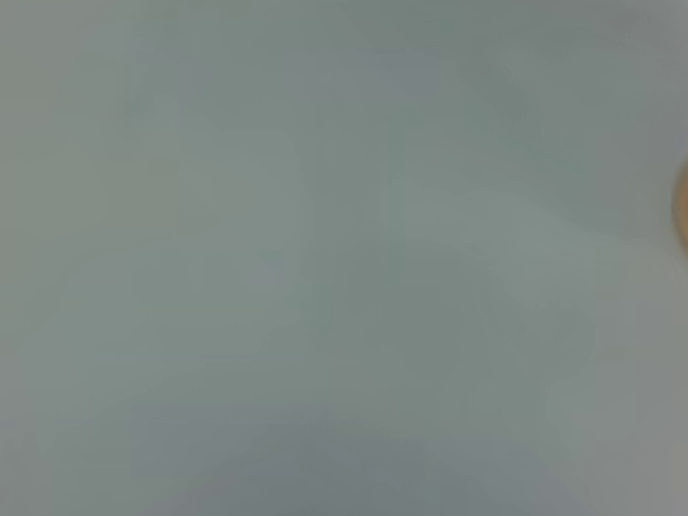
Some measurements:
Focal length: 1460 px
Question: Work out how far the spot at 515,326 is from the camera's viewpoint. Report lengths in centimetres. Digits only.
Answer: 42.6

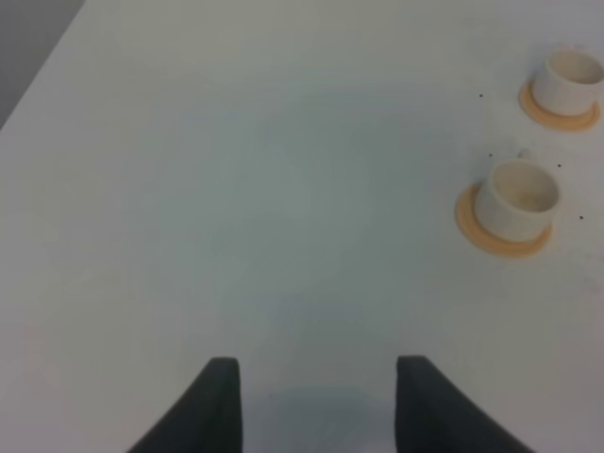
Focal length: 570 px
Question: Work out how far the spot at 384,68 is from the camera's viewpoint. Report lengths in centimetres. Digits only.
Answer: 54.2

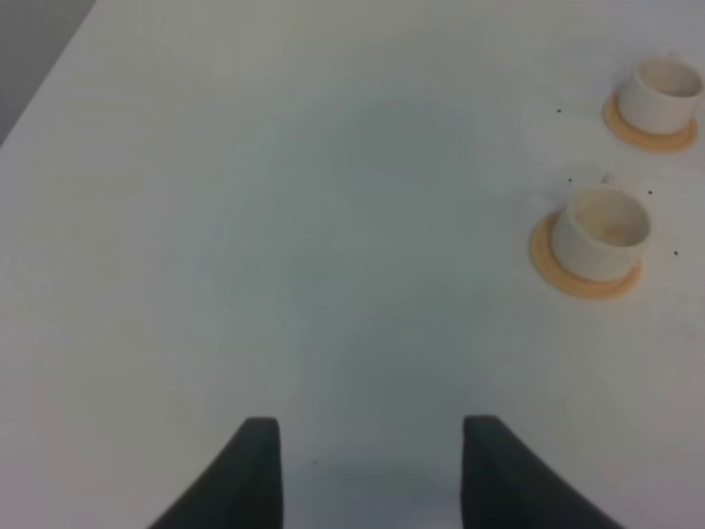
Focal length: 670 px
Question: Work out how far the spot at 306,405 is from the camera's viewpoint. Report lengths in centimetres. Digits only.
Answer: 38.4

